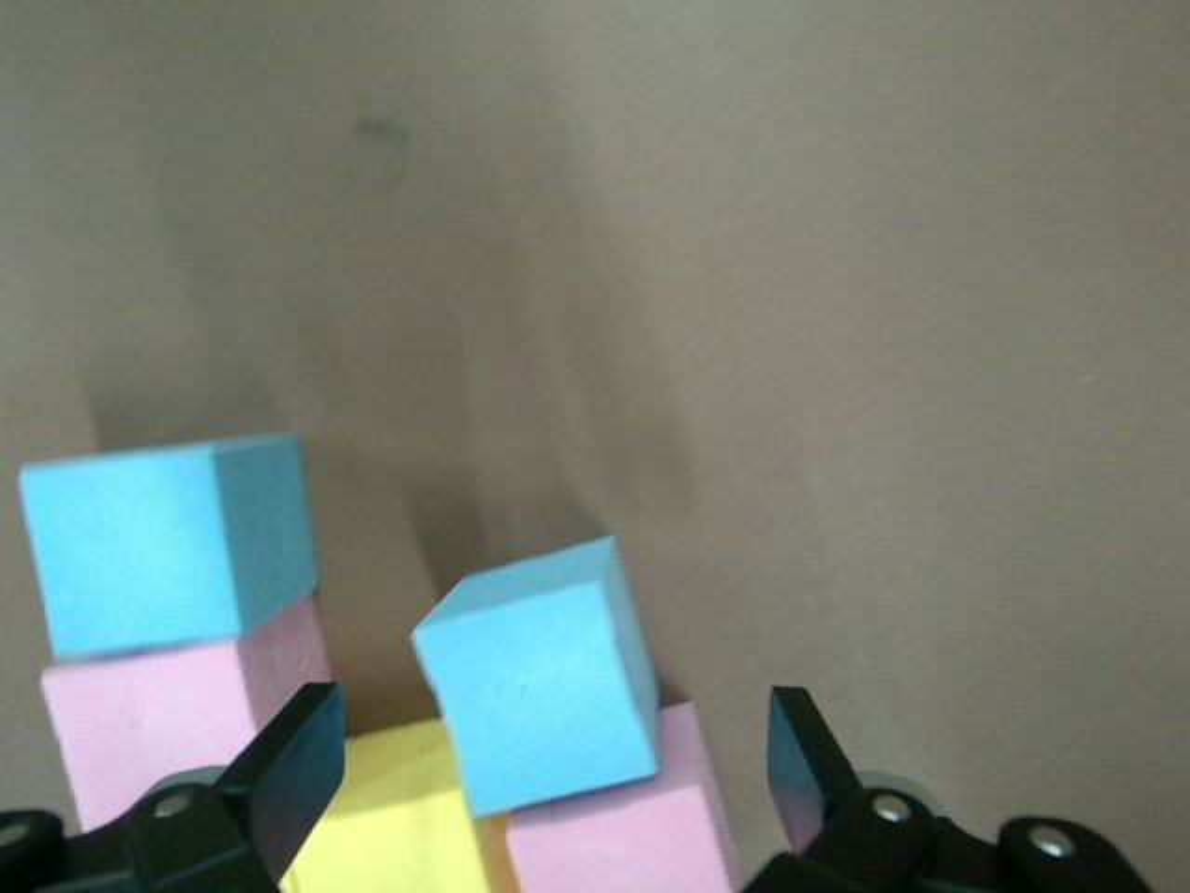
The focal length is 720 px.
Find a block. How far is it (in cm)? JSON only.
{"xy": [168, 547], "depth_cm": 21.4}
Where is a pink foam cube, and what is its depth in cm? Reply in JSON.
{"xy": [145, 717], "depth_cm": 21.9}
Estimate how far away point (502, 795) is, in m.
0.200
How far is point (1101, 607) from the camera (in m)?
0.251
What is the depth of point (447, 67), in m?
0.252
